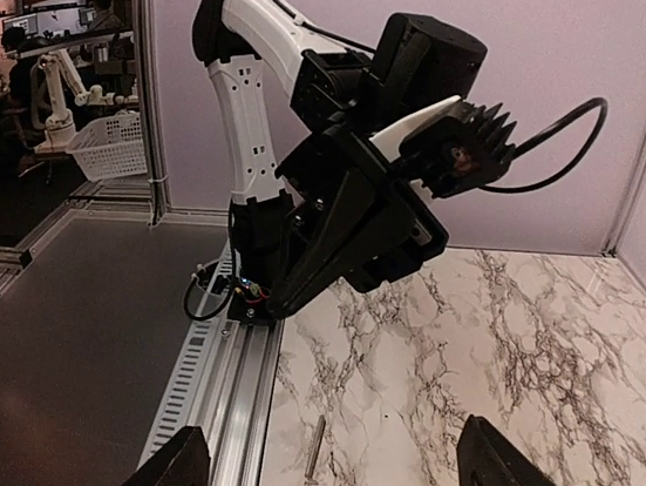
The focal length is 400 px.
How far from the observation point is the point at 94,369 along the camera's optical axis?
1.471ft

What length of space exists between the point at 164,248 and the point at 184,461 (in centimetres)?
65.9

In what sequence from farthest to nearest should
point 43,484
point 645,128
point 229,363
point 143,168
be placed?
point 143,168, point 645,128, point 229,363, point 43,484

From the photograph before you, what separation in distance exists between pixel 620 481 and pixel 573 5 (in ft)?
2.522

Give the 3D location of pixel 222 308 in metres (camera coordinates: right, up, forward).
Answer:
(-0.146, -0.094, 0.566)

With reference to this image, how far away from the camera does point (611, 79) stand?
62.9 cm

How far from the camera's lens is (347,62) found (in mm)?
328

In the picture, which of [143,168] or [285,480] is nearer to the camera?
[285,480]

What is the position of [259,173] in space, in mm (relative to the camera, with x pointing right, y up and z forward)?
(-81, 90, 511)

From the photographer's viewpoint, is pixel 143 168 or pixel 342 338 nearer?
pixel 342 338

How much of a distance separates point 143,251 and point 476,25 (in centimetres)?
71.5

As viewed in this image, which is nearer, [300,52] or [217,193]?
[300,52]

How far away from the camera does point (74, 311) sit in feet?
1.751

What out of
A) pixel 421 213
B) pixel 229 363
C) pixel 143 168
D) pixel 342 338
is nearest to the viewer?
pixel 421 213

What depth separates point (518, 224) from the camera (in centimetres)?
80.4

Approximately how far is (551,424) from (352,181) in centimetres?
42.0

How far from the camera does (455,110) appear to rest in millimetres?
156

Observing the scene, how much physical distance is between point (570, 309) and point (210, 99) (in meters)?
0.743

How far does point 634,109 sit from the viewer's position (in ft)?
2.149

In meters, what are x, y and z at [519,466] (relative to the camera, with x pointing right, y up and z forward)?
(0.041, -0.046, 0.068)

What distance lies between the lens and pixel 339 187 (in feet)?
0.716

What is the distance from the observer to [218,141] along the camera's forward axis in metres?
0.744

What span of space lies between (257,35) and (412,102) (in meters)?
0.221
